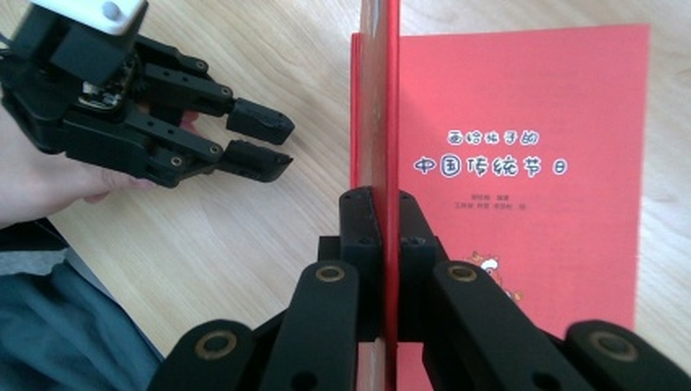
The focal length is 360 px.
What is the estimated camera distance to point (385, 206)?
0.078 metres

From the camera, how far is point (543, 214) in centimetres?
22.8

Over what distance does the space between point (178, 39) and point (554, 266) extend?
32.5 cm

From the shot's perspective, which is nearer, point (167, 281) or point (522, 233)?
point (522, 233)

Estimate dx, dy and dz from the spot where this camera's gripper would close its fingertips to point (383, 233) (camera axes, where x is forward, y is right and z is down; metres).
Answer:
(-0.034, 0.000, 0.002)

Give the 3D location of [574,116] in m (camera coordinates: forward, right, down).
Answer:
(0.222, 0.145, -0.050)

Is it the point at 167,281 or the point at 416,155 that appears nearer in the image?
the point at 416,155

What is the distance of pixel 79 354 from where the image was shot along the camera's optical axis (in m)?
0.339

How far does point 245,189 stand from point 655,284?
0.924 feet

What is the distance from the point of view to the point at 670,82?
210mm

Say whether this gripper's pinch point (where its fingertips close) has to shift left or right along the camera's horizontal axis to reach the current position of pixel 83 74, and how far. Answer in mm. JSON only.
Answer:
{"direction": "left", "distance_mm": 118}

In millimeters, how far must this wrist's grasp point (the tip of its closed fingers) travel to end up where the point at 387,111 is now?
45

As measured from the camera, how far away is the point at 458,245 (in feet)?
0.784

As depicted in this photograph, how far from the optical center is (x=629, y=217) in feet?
0.714

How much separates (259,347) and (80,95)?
16.5 centimetres

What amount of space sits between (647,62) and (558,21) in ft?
0.187

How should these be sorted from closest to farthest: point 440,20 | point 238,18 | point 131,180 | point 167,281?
point 131,180 < point 440,20 < point 238,18 < point 167,281

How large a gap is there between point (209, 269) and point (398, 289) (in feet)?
0.804

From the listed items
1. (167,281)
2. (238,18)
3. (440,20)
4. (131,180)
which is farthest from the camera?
(167,281)

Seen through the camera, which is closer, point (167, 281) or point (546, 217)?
point (546, 217)

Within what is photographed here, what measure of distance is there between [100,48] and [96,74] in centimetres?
1.4

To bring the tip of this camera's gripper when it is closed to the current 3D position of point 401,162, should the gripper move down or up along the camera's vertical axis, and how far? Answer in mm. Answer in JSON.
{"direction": "up", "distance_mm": 29}

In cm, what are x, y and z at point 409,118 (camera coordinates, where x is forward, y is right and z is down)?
(24.2, 4.4, -5.3)

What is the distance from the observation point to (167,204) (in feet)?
0.964

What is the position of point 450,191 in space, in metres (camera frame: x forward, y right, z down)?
(0.239, 0.071, -0.003)

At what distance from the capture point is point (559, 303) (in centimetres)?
22.9

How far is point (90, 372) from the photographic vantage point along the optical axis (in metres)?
0.336
